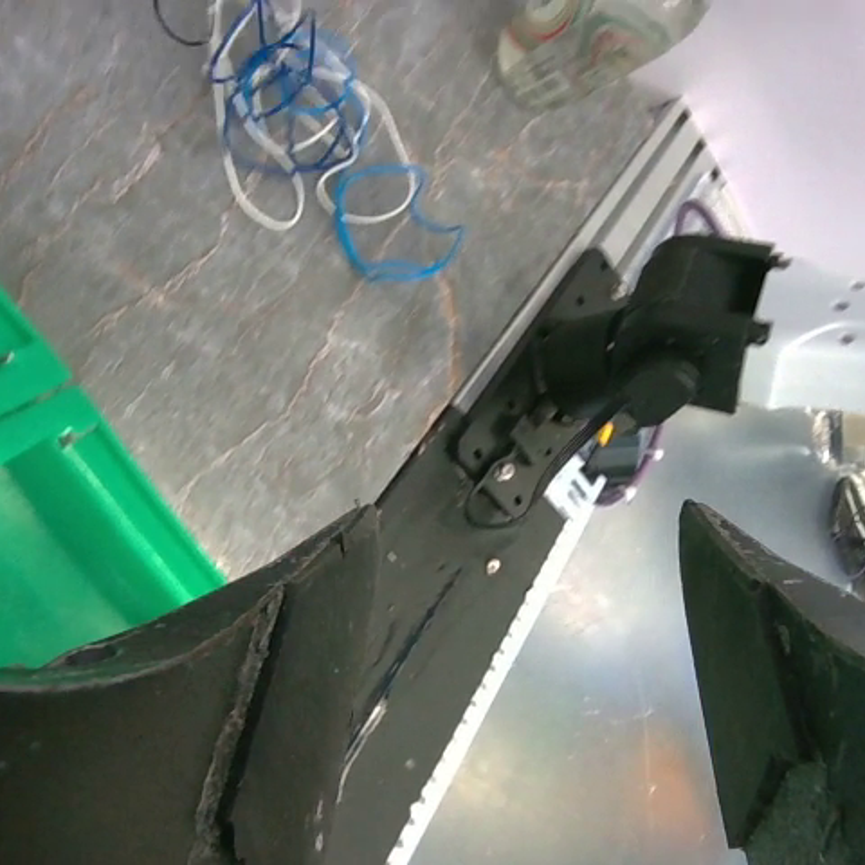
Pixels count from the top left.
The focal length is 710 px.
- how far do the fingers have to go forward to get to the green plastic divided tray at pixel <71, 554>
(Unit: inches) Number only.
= 2.1
